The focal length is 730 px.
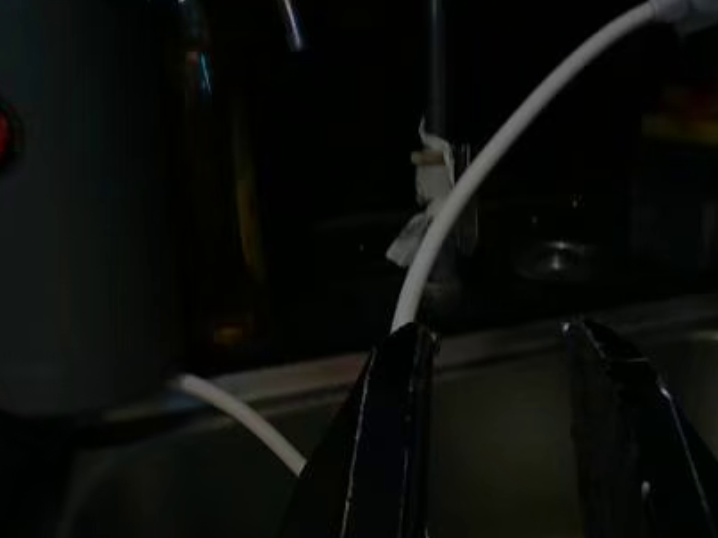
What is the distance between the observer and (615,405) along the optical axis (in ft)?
0.268

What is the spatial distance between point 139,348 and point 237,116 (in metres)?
0.146

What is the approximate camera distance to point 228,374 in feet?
1.505

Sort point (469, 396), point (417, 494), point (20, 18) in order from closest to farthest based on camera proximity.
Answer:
point (417, 494), point (20, 18), point (469, 396)

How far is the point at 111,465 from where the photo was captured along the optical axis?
0.412m

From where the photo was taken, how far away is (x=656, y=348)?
0.500 m

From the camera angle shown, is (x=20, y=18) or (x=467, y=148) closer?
(x=20, y=18)

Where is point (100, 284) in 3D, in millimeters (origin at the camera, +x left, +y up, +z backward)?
(131, -7, -389)

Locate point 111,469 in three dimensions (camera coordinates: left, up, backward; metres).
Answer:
(0.132, -0.108, -0.410)

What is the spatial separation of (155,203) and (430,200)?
18.2 cm

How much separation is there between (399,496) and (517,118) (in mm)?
351

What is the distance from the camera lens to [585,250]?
56.7cm

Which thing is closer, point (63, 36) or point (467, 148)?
point (63, 36)

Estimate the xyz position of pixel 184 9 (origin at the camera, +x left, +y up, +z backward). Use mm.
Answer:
(99, 149, -428)

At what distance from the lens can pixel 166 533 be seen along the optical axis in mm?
418

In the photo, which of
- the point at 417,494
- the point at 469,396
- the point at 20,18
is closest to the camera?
the point at 417,494

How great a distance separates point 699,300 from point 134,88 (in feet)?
1.374

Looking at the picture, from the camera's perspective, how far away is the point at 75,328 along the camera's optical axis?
390 mm

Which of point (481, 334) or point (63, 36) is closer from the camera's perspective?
point (63, 36)

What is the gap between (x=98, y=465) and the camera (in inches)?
16.21

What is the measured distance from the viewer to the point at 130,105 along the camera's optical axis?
38.3 centimetres

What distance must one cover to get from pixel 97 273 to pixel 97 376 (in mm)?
57

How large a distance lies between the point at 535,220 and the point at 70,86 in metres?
0.370
